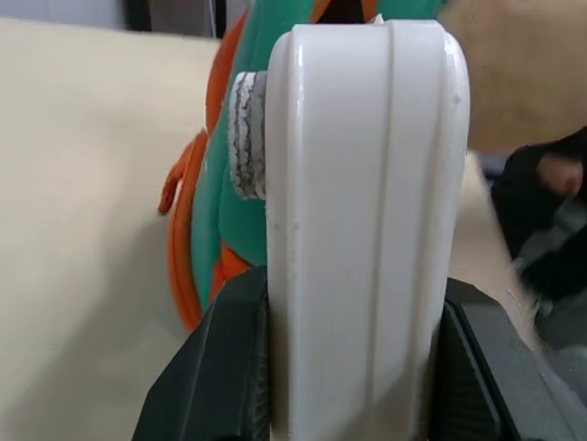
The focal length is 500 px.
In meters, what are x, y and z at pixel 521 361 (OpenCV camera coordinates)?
(0.029, 0.018, 0.062)

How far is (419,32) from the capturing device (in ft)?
0.228

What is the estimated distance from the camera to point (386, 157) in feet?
0.223

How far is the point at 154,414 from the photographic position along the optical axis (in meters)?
0.059

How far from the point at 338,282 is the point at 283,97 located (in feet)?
0.087

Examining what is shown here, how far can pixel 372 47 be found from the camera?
0.069 metres

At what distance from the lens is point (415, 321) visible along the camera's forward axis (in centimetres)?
7.0

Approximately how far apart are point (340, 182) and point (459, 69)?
0.022m

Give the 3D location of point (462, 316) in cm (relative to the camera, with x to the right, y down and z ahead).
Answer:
(2.4, 1.4, 7.0)

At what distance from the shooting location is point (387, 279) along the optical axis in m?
0.069

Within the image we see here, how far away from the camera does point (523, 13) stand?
0.213 m

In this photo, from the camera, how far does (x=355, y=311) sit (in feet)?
0.229

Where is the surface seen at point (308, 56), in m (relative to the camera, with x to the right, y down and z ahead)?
(0.002, -0.022, 0.069)

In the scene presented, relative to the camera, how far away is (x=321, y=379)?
72mm

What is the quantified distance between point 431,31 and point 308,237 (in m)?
0.033

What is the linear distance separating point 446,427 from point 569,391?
18 mm

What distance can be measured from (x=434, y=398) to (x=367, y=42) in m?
0.052
